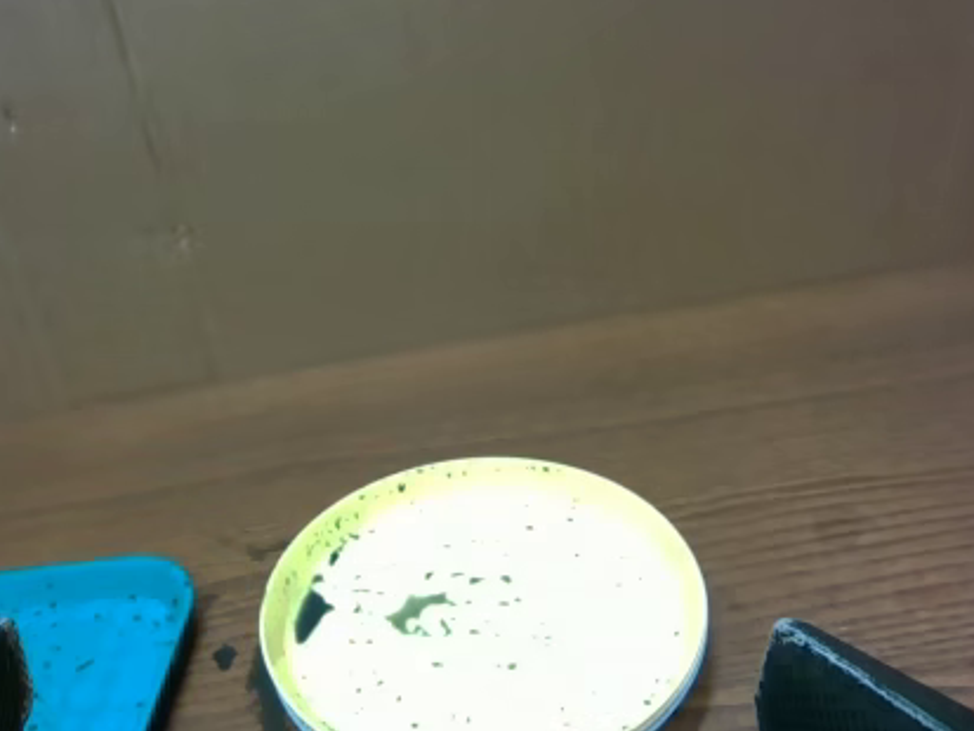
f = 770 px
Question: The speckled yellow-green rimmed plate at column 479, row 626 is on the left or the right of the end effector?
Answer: right

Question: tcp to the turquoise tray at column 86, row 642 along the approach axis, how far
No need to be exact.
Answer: About 22 cm.

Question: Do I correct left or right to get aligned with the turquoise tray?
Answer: left

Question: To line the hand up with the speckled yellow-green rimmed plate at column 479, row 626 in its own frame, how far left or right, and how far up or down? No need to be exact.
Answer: Go 4 cm right and 16 cm down.

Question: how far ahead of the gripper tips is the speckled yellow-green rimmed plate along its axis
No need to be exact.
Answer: Looks like 18 cm.

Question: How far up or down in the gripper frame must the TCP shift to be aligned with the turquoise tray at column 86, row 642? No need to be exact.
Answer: Move the gripper 20 cm down.

